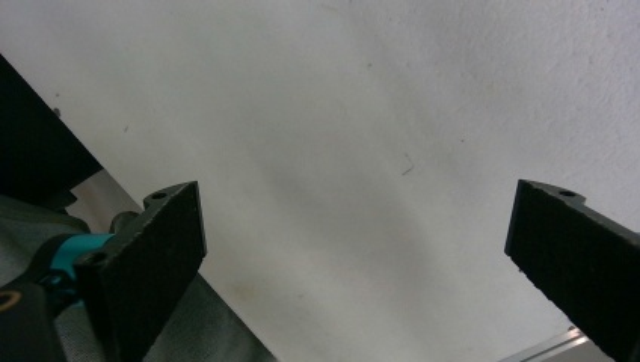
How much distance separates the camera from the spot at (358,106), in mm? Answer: It's about 117 mm away.
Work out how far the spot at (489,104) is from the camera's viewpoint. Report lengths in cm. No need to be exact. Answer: About 12 cm from the camera.
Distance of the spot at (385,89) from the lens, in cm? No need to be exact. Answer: That's 12 cm.
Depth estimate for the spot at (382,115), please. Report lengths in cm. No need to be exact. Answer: Around 12 cm.
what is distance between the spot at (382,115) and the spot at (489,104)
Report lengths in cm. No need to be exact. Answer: That's roughly 4 cm.
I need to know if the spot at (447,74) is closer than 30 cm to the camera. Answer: yes
